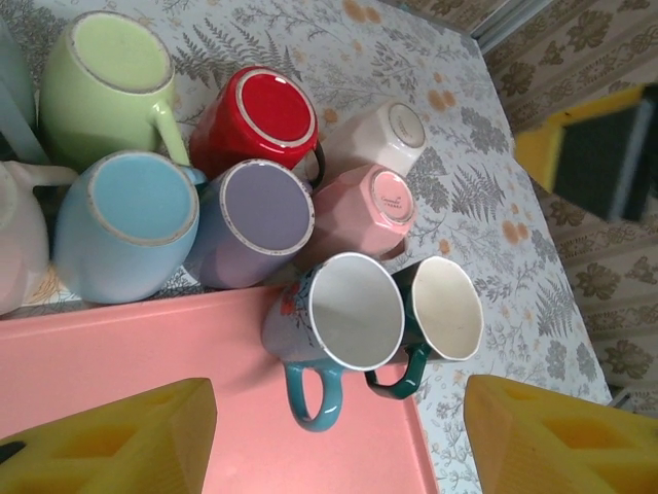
Q1. How much space is there between your fingertips and the dark green mug @ <444, 323>?
A) 409 millimetres B) 188 millimetres C) 278 millimetres
A1. C)

Q2. Along the line the hand is pointing, how far ahead of the fingertips does the pink mug @ <366, 208> lie?
A) 482 millimetres B) 1047 millimetres C) 2276 millimetres D) 221 millimetres
A2. D)

Q3. aligned with the red mug @ <261, 117> within 40 millimetres?
A) No B) Yes
A3. A)

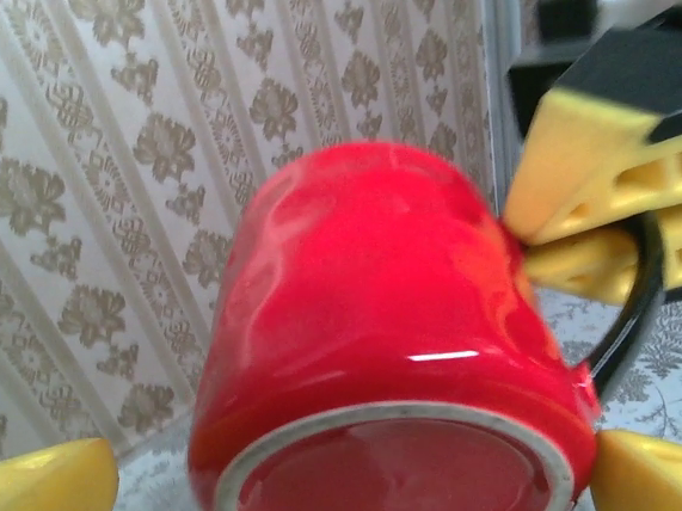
Q4. How much space is there between your fingertips and the handle @ <615, 352>?
A) 62 millimetres B) 31 millimetres C) 121 millimetres
A4. A)

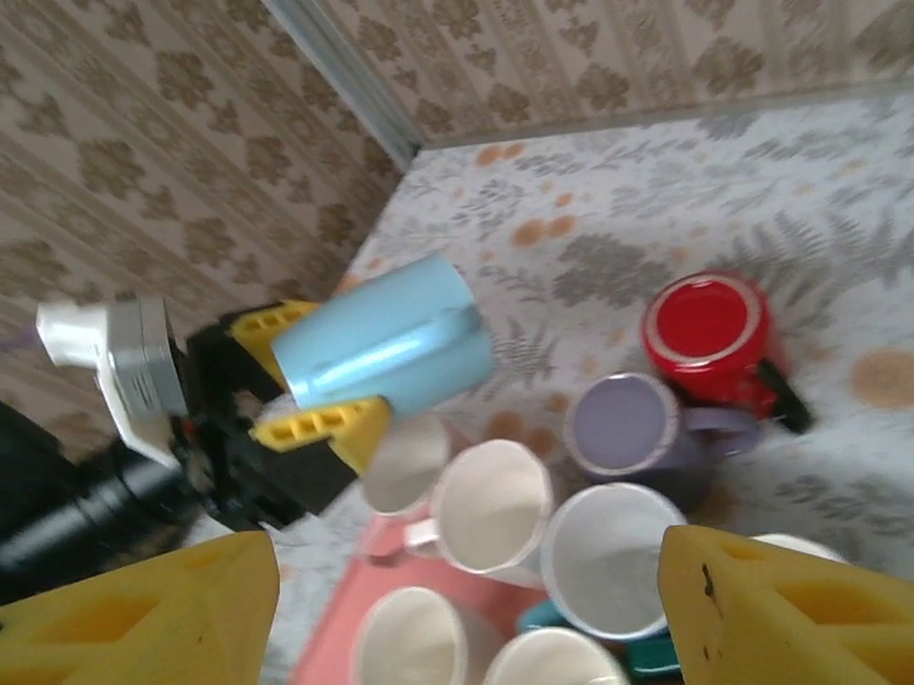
Q5. How much space is there between your fingertips and the mug @ <709, 334>?
A) 313 millimetres B) 151 millimetres
A5. A)

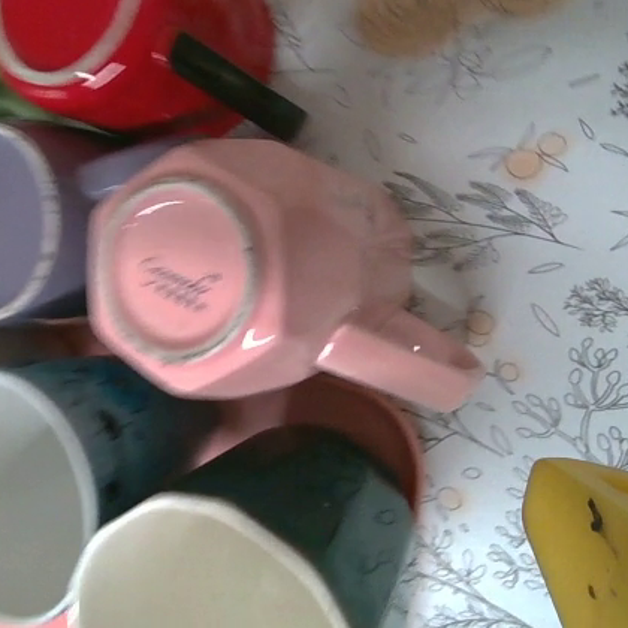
Q6. How much space is there between your fingertips and the pink mug?
A) 58 millimetres B) 115 millimetres C) 229 millimetres
A6. A)

